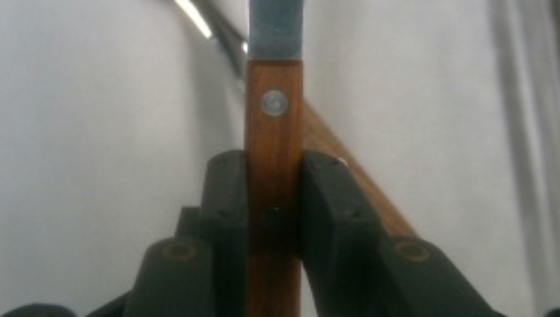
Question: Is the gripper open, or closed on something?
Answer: Closed

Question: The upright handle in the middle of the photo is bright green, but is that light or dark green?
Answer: Brown

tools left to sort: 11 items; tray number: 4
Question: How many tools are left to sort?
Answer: There are 11 items left to sort.

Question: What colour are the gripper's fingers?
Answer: Black

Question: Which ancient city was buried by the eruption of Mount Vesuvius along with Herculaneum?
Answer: Pompeii, in Italy

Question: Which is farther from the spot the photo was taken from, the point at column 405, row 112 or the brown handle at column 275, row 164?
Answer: point at column 405, row 112

